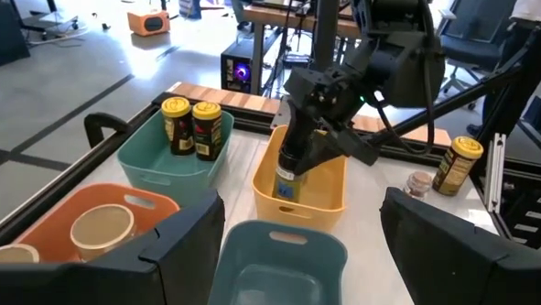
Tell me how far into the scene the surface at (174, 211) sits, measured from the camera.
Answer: 381 millimetres
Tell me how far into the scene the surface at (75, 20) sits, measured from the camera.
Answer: 3624 millimetres
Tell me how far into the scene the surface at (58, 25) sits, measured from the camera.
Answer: 3476 millimetres
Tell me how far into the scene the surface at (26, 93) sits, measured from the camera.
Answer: 2416 millimetres
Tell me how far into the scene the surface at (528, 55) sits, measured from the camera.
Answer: 476 millimetres
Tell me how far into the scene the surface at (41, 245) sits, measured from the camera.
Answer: 343 millimetres
